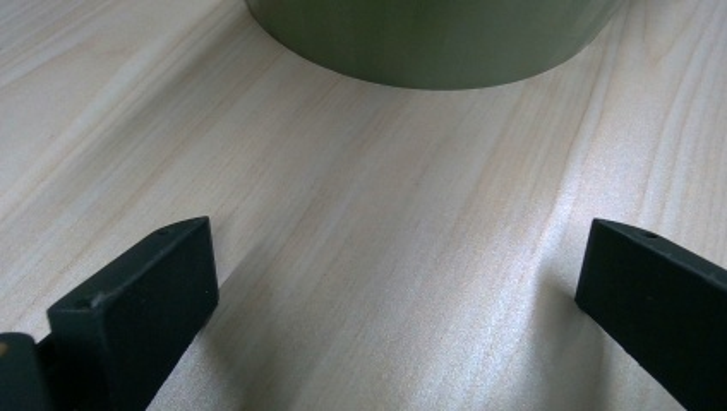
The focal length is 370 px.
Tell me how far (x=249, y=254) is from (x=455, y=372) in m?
0.061

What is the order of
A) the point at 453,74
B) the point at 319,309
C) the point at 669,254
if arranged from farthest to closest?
the point at 453,74
the point at 319,309
the point at 669,254

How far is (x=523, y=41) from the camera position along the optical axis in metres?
0.111

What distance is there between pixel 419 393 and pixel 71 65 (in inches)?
6.29

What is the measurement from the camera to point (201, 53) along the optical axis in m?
0.137

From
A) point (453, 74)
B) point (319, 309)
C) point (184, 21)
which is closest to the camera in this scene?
point (319, 309)

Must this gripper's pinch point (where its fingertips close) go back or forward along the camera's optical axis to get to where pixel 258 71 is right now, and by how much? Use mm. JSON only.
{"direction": "forward", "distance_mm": 19}

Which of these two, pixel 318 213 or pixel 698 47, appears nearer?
pixel 318 213

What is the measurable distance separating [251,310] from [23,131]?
3.96 inches

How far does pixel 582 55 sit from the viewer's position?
0.448 feet

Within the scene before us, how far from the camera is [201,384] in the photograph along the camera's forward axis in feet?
0.288

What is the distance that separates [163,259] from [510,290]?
3.22 inches

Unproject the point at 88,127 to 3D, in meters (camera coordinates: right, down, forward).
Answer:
(-0.091, -0.026, 0.122)

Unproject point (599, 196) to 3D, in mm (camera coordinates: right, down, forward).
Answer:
(70, -3, 110)

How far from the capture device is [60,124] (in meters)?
0.122

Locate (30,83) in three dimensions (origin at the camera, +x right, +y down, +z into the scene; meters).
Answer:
(-0.118, -0.043, 0.130)

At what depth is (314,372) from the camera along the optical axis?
0.292ft

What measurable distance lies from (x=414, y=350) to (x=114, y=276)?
6.6 cm

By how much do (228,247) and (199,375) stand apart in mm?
33

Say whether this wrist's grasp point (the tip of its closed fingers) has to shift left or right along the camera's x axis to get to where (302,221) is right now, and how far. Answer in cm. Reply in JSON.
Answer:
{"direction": "left", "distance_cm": 2.7}

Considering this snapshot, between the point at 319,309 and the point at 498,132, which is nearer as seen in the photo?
the point at 319,309

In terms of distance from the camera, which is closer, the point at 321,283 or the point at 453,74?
the point at 321,283

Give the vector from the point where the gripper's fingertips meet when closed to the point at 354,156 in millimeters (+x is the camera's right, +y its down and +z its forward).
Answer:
(-13, -23, 3)

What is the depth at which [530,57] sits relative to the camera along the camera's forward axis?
0.119m

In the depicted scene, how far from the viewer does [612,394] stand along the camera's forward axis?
8.7cm

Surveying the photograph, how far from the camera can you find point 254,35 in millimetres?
141

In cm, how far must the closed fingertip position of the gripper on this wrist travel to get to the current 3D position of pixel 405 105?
4.4
